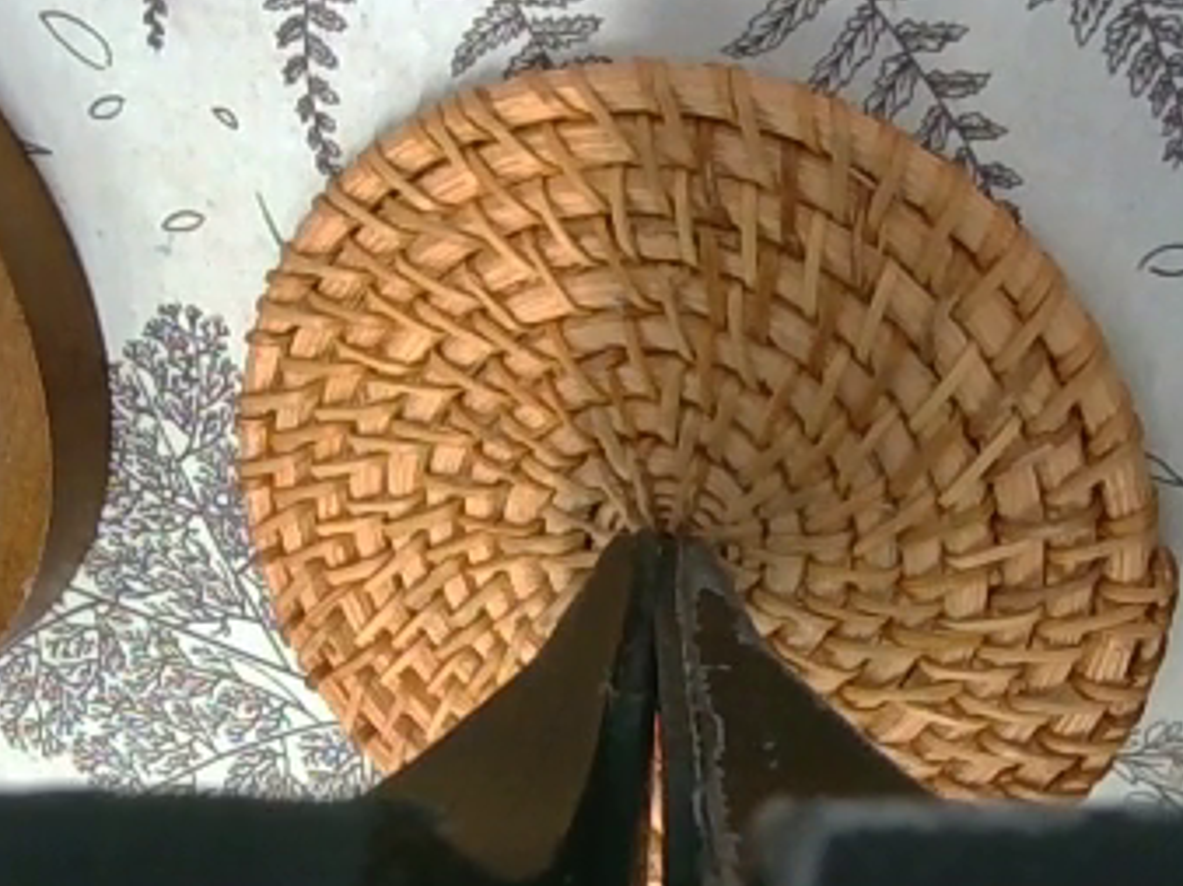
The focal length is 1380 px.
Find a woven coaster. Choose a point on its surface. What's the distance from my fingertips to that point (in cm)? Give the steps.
Where the fingertips would meet: pixel (660, 566), depth ≈ 14.9 cm
Woven coaster: pixel (610, 299), depth ≈ 14.3 cm
Forward = object depth - fingertip depth = 14.3 - 14.9 = -0.6 cm
Right of the fingertips ≈ -0.5 cm
Down from the fingertips ≈ -2.8 cm
Distance = √(forward² + right² + down²) = √((-0.6)² + (-0.5)² + (-2.8)²) = 2.9 cm
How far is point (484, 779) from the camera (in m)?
0.081
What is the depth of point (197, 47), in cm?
15.2
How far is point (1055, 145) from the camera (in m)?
0.130
